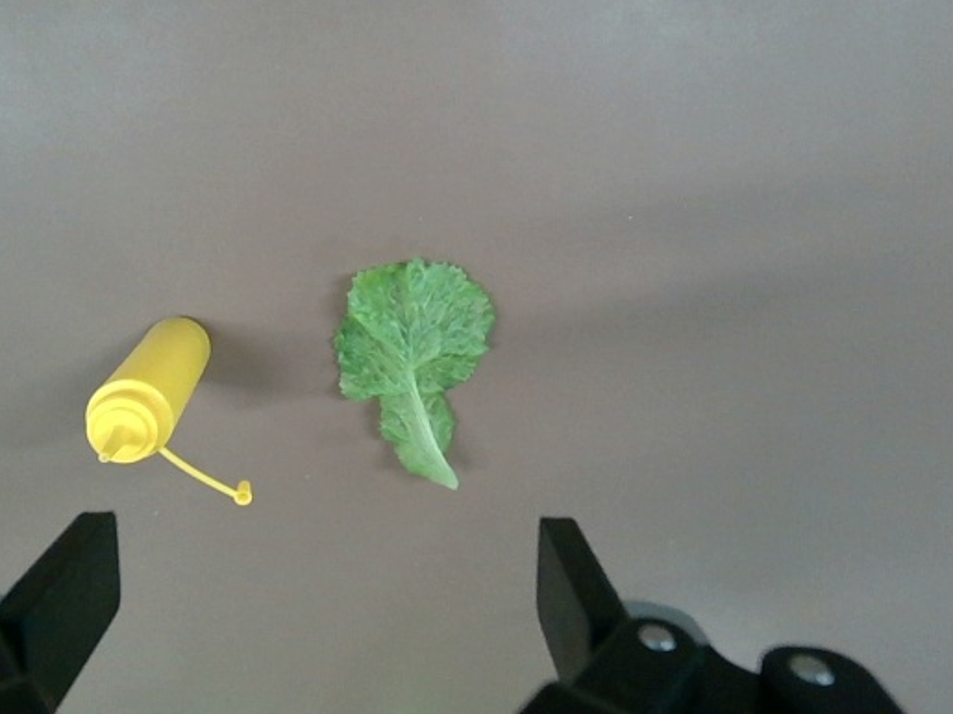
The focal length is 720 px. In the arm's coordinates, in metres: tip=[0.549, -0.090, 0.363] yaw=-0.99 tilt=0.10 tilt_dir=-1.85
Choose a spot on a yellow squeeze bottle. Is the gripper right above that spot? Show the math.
Yellow squeeze bottle: at (150, 387)
Spot straight below the gripper: (328, 259)
Gap right in the picture: about -0.100 m
Gap up in the picture: about -0.047 m
Picture right, in the arm's axes = (cos(yaw), sin(yaw)) = (cos(-0.99), sin(-0.99)) = (0.549, -0.836)
Picture up, in the arm's axes = (-sin(yaw), cos(yaw)) = (0.836, 0.549)
Move = gap right * picture right + gap up * picture up = -0.100 * (0.549, -0.836) + (-0.047) * (0.836, 0.549) = (-0.094, 0.058) m
Target = tip + move = (0.549, -0.090) + (-0.094, 0.058) = (0.455, -0.032) m
Distance to move = sqrt((-0.094)^2 + 0.058^2) = 0.110 m
Lined up (within 0.02 m)? 0.110 >= 0.02, so no
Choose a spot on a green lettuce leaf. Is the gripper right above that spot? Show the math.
Green lettuce leaf: at (417, 343)
Spot straight below the gripper: (328, 259)
Gap right in the picture: about 0.062 m
Gap up in the picture: about -0.060 m
Picture right, in the arm's axes = (cos(yaw), sin(yaw)) = (cos(-0.99), sin(-0.99)) = (0.549, -0.836)
Picture up, in the arm's axes = (-sin(yaw), cos(yaw)) = (0.836, 0.549)
Move = gap right * picture right + gap up * picture up = 0.062 * (0.549, -0.836) + (-0.060) * (0.836, 0.549) = (-0.016, -0.085) m
Target = tip + move = (0.549, -0.090) + (-0.016, -0.085) = (0.533, -0.175) m
Distance to move = sqrt((-0.016)^2 + (-0.085)^2) = 0.086 m
Lined up (within 0.02 m)? 0.086 >= 0.02, so no
